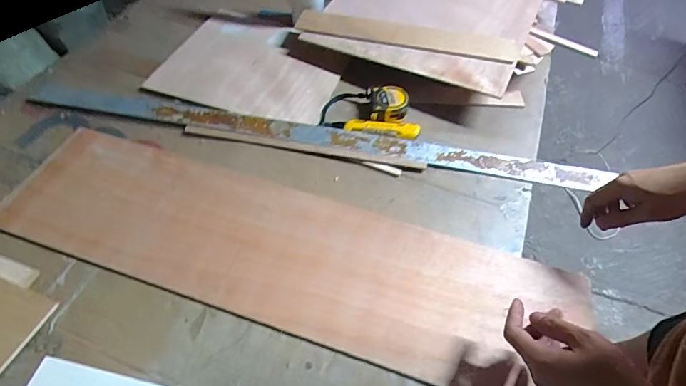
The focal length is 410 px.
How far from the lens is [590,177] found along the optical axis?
647 mm

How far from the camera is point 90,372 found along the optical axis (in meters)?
0.457

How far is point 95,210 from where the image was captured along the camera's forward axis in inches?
22.55

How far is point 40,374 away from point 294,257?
1.017 feet

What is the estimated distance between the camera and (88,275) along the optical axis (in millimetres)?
523

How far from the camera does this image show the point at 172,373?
0.461 m

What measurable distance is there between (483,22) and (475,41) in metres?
0.087

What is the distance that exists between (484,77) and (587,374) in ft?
1.651

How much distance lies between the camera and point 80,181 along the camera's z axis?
1.989ft

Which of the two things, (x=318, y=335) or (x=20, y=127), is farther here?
(x=20, y=127)

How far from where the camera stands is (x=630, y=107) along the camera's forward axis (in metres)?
1.992

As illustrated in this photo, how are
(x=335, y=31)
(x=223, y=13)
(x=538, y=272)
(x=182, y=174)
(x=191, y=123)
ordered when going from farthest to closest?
1. (x=223, y=13)
2. (x=335, y=31)
3. (x=191, y=123)
4. (x=182, y=174)
5. (x=538, y=272)

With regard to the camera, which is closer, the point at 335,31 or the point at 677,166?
the point at 677,166

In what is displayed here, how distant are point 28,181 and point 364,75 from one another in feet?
1.891

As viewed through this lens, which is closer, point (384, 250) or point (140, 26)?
point (384, 250)

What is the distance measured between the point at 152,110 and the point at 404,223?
463 mm

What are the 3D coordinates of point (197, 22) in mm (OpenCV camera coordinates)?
(-321, -378, 897)

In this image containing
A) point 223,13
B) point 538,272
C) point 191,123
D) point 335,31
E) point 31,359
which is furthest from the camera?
point 223,13

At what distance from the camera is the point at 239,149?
66.1 centimetres

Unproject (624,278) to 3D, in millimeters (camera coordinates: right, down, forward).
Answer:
(982, 297, 1416)

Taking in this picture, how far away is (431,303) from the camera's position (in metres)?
0.516

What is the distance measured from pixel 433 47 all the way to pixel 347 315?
51.0cm

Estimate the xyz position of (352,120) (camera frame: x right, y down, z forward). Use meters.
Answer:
(0.016, -0.124, 0.692)
